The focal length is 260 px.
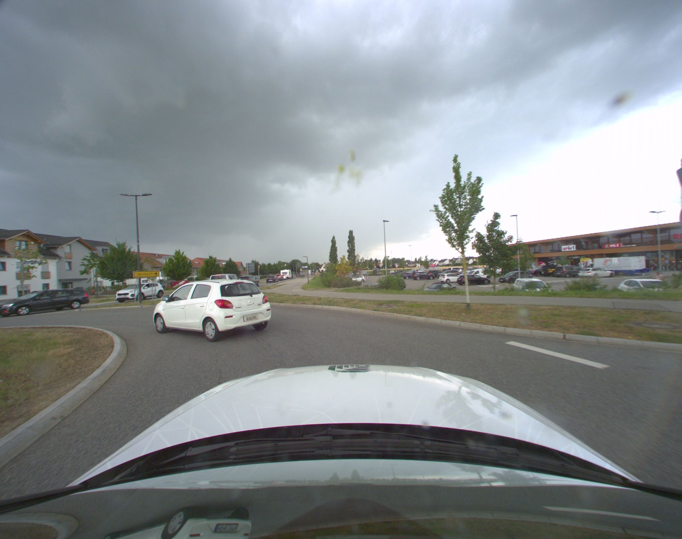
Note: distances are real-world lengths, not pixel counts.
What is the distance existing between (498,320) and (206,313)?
757cm

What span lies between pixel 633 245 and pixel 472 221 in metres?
60.2

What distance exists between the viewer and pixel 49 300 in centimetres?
1736

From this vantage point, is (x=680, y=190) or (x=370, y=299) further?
(x=370, y=299)

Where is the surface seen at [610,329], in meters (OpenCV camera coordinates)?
(5.90, 1.36, 5.70)

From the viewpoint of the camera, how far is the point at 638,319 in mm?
6776

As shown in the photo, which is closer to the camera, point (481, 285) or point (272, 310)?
point (272, 310)

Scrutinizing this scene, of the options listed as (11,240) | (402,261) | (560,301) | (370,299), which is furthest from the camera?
(402,261)

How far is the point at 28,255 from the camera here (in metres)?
28.0

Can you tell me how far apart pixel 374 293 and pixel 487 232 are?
8.43 meters

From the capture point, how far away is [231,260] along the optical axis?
221ft

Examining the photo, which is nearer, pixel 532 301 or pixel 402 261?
pixel 532 301

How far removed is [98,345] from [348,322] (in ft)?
20.4

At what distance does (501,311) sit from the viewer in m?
8.26

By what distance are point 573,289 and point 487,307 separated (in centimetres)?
649

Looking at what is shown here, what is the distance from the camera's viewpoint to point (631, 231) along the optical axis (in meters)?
53.2

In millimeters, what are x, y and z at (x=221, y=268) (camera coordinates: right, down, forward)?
(-27353, 144, 56047)

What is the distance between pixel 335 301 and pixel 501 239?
1258 cm

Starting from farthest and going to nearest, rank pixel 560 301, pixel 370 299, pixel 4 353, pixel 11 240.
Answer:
pixel 11 240 → pixel 370 299 → pixel 560 301 → pixel 4 353

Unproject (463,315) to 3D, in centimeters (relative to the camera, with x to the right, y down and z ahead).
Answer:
(364, 146, 790)

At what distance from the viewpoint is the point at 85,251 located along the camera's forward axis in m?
42.0

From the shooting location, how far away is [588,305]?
29.0 feet

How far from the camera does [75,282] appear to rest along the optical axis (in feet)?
131
